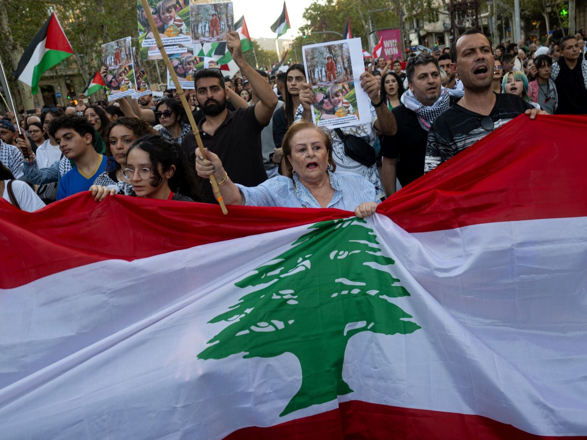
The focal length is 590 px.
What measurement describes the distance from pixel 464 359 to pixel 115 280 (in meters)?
1.62

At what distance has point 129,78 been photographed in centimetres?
602

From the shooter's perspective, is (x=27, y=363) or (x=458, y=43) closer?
(x=27, y=363)

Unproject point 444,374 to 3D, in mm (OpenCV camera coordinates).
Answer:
(648, 663, 2540)

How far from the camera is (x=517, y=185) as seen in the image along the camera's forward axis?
2.80 metres

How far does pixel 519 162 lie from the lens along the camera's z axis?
2.82m

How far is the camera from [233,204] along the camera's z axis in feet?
10.1

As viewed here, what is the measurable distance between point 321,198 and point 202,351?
109 cm

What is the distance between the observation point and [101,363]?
252 centimetres

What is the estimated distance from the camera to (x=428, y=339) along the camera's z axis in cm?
259

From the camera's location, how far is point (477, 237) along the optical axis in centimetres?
274

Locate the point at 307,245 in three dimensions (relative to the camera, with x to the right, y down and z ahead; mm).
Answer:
(66, 124, 2845)

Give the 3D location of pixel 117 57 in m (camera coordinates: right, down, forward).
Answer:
(-1.82, -1.69, 6.11)

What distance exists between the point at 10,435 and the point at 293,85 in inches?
149

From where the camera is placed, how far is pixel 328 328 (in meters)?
2.66

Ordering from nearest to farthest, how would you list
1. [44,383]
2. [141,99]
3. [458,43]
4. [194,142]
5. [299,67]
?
[44,383], [458,43], [194,142], [299,67], [141,99]

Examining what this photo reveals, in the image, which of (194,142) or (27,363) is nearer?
(27,363)

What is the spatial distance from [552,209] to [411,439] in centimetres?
122

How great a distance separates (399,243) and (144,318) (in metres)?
1.24

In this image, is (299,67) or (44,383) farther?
(299,67)

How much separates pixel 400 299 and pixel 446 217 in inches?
18.5

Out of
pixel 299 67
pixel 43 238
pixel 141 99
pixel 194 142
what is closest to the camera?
pixel 43 238

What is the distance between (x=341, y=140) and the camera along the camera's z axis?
439 centimetres
